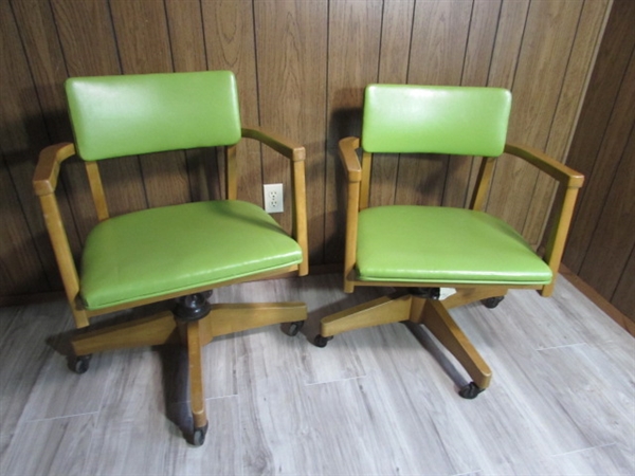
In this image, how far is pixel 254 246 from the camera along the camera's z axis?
1076mm

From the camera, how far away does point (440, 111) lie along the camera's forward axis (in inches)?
51.9

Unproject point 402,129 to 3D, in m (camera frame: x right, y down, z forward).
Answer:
(0.27, -0.34, 1.32)

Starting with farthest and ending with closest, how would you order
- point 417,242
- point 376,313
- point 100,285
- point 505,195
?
1. point 505,195
2. point 376,313
3. point 417,242
4. point 100,285

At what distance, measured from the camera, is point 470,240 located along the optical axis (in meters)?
1.20

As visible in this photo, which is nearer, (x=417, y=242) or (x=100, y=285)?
(x=100, y=285)

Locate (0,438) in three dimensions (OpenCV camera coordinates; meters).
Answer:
(-0.83, 0.53, 1.11)

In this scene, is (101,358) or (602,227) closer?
(101,358)

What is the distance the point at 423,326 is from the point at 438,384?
0.25 metres

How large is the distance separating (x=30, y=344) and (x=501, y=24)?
1892 millimetres

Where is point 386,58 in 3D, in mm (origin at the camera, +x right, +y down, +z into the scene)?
(232, -600, 1419)

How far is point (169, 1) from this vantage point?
1232 millimetres

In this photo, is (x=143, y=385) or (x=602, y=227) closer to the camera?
(x=143, y=385)

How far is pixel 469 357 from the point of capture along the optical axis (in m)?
1.23

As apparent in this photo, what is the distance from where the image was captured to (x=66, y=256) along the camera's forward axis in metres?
0.93

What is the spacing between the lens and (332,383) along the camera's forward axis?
128cm

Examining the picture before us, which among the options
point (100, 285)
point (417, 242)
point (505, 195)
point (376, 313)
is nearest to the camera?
point (100, 285)

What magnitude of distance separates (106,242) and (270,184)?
629 millimetres

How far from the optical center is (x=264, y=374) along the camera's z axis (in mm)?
1304

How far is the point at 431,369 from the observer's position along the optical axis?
133cm

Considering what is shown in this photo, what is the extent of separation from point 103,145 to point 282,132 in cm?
58

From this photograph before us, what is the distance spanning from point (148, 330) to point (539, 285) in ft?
3.70

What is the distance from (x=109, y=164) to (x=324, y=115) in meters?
0.75
